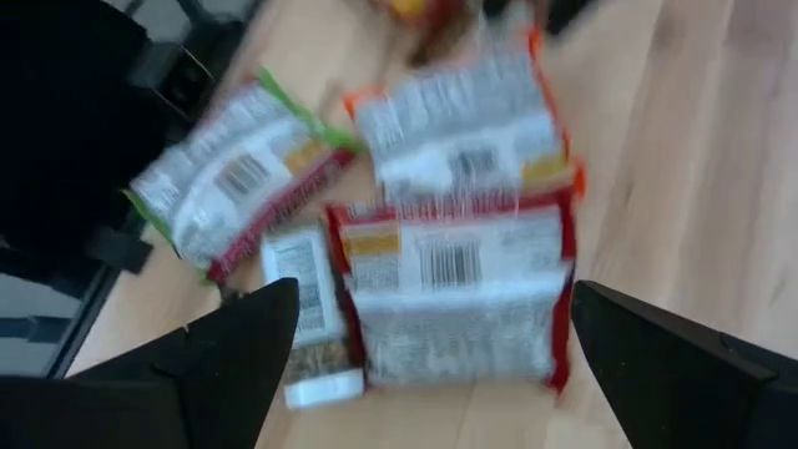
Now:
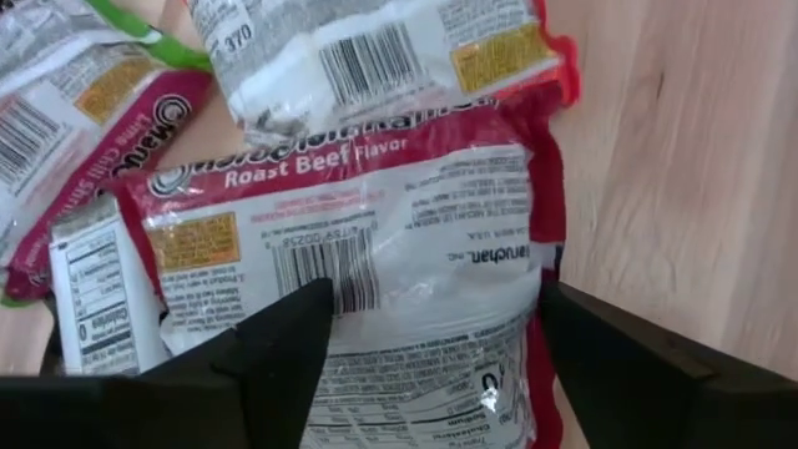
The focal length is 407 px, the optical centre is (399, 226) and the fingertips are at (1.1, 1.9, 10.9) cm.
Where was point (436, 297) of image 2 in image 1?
[511, 280]
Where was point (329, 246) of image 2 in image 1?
[453, 251]
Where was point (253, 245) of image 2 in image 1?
[409, 248]
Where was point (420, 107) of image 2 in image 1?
[500, 187]
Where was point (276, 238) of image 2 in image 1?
[422, 246]
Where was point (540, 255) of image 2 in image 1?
[566, 266]
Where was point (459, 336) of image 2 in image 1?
[523, 300]
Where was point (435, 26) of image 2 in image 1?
[510, 149]
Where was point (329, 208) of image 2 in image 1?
[455, 233]
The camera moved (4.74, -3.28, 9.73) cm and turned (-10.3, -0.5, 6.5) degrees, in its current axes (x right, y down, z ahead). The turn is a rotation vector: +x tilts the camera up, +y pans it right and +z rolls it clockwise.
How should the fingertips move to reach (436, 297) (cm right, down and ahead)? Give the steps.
In image 1: (511, 280)
Lens distortion: small
Without the rotation = (511, 280) rotated by (10.3, 0.5, -6.5) degrees = (516, 194)
Shift in y = 194 - 297 = -103 px
Pixels from centre = 194 - 226 = -32 px
Depth = (focal length · move down - pixels from centre · move ahead) / shift = (407 · (-3.28) - (-32) · 9.73) / (-103) = (-1334.96 - (-311.36)) / (-103) = -1023.6 / (-103) = 9.9 cm
Right of the camera = (x - centre x) · depth / focal length = (436 - 399) · 9.9 / 407 = 0.9 cm
Down from the camera = (y - centre y) · depth / focal length = (297 - 226) · 9.9 / 407 = 1.7 cm
Offset = (right, down, depth) - fingertips = (0.9, 1.7, 9.9) - (1.1, 1.9, 10.9) = (-0.2, -0.2, -1.0) cm
Would closing now pinch that exact spot? yes
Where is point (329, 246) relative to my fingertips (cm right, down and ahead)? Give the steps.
In image 1: (453, 251)
Lens distortion: small
Without the rotation = (453, 251) rotated by (10.3, 0.5, -6.5) degrees = (455, 171)
Shift in x = 455 - 329 = 126 px
Pixels from centre = 455 - 399 = 56 px
Depth = (focal length · move right - pixels from centre · move ahead) / shift = (407 · 4.74 - 56 · 9.73) / 126 = (1929.18 - 544.88) / 126 = 1384.3 / 126 = 11.0 cm
Right of the camera = (x - centre x) · depth / focal length = (329 - 399) · 11.0 / 407 = -1.9 cm
Down from the camera = (y - centre y) · depth / focal length = (246 - 226) · 11.0 / 407 = 0.5 cm
Offset = (right, down, depth) - fingertips = (-1.9, 0.5, 11.0) - (1.1, 1.9, 10.9) = (-3.0, -1.4, 0.1) cm
Would closing now pinch that exact spot? maybe
